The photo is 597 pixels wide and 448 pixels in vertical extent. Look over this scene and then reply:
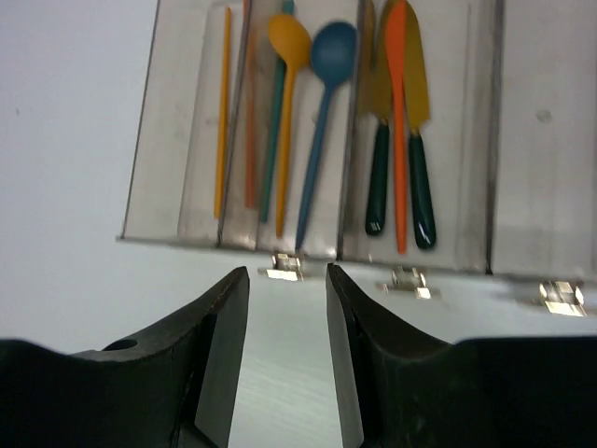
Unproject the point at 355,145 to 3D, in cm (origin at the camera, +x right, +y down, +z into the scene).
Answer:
(4.0, -5.9, 26.8)

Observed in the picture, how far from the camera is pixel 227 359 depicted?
104 millimetres

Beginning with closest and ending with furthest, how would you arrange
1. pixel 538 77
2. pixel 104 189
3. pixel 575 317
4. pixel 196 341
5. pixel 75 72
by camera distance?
pixel 196 341 < pixel 575 317 < pixel 538 77 < pixel 104 189 < pixel 75 72

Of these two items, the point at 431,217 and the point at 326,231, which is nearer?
the point at 431,217

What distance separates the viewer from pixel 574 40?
23.5cm

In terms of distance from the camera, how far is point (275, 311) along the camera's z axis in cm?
27.1

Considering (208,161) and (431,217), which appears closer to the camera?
(431,217)

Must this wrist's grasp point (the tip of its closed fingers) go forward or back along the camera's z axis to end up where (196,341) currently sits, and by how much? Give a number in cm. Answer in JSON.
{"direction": "back", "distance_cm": 7.1}

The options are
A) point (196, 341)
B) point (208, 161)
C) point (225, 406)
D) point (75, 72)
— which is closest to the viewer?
point (196, 341)

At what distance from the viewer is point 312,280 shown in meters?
0.27

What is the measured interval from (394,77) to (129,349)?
0.25 m

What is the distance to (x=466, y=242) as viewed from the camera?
0.24 meters

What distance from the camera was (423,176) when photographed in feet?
0.80

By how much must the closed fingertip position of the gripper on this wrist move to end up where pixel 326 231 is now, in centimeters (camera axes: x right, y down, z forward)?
(2.4, -1.6, 11.8)

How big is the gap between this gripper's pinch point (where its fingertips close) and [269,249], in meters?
0.13

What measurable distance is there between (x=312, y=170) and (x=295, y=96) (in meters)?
0.06

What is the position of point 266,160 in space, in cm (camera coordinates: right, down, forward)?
(-2.6, -5.1, 28.5)

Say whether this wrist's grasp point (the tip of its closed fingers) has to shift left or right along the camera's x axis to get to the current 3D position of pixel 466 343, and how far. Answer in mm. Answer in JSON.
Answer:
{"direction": "right", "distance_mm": 21}

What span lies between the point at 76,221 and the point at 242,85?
0.646ft

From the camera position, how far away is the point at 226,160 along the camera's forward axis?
293 mm

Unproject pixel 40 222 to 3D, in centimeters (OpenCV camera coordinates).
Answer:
(-24.8, -0.4, 34.8)

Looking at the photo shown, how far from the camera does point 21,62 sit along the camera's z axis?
0.38 m

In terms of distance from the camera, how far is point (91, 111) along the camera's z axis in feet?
1.14

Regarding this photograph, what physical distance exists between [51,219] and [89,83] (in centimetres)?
13.5

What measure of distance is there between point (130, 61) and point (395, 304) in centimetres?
31.8

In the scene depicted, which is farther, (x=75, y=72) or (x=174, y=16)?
(x=75, y=72)

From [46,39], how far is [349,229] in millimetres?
374
